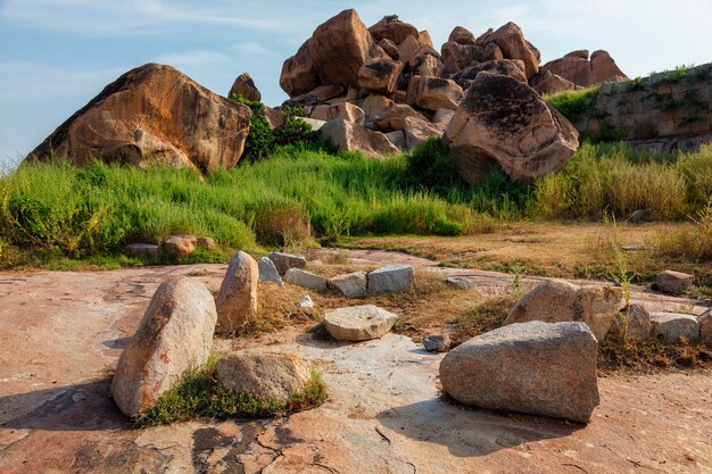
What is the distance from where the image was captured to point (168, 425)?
297 centimetres

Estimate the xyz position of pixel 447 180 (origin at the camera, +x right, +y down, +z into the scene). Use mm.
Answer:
(1700, -1056, 12367)

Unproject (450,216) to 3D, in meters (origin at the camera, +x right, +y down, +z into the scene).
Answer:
(1.45, -0.31, 10.19)

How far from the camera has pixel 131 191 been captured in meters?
8.41

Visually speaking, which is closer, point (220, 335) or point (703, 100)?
point (220, 335)

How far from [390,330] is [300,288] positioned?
1.06 m

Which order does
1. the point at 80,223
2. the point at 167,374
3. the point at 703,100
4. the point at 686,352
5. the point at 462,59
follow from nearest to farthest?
the point at 167,374, the point at 686,352, the point at 80,223, the point at 703,100, the point at 462,59

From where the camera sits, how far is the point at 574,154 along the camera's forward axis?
472 inches

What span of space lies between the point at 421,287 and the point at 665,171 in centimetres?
760

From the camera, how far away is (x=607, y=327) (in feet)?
13.7

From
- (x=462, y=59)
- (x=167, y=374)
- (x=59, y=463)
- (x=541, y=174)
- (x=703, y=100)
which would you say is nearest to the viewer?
(x=59, y=463)

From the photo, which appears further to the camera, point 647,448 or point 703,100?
point 703,100

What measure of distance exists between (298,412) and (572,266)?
14.1 feet

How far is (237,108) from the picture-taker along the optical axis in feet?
38.2

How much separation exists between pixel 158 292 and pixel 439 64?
22.9 metres

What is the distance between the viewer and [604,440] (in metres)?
2.99

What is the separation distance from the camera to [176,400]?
10.1 feet

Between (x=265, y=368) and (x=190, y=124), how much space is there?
823cm

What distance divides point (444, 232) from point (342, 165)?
3638 mm

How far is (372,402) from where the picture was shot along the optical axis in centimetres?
331

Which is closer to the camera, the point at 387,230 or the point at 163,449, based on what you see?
the point at 163,449

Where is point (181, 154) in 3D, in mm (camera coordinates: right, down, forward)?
(-2730, -1298, 10414)

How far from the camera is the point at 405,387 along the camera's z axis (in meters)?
3.56
